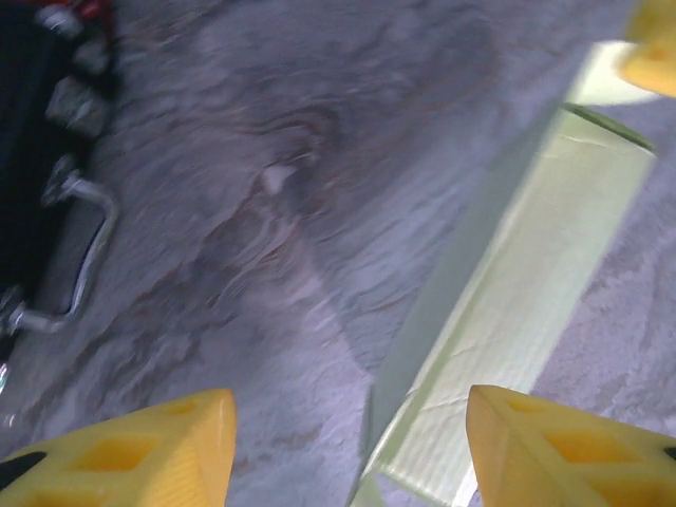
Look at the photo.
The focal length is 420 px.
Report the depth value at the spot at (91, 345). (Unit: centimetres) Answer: I'd say 29.3 centimetres.
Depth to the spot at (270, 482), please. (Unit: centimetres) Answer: Roughly 25.8 centimetres.
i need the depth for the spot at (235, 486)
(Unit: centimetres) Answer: Somewhere near 26.2 centimetres.
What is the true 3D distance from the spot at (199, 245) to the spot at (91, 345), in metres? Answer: Somewhere around 0.107 metres.
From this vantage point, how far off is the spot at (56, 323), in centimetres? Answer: The spot at (56, 323) sits about 28.4 centimetres away.
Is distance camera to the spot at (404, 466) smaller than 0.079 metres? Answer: No.
